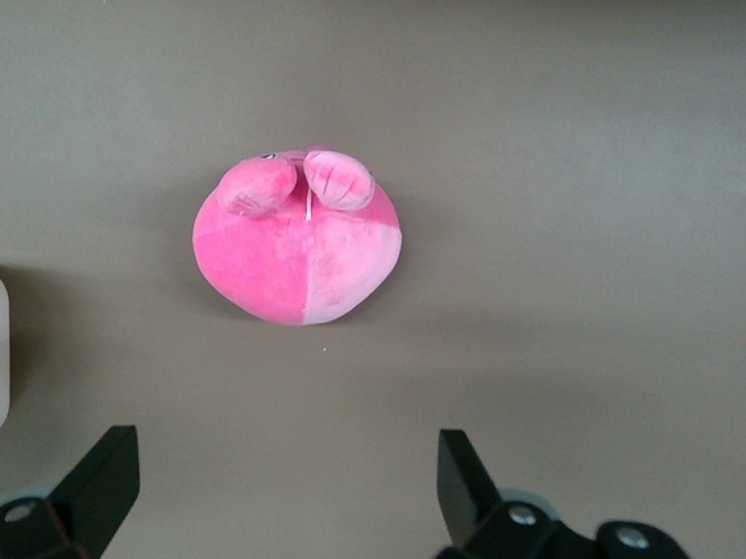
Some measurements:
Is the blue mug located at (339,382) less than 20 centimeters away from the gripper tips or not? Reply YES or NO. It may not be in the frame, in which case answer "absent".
absent
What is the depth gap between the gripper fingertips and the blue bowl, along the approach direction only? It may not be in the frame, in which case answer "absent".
absent
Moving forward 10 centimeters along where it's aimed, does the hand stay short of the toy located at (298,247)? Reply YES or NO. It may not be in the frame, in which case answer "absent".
YES
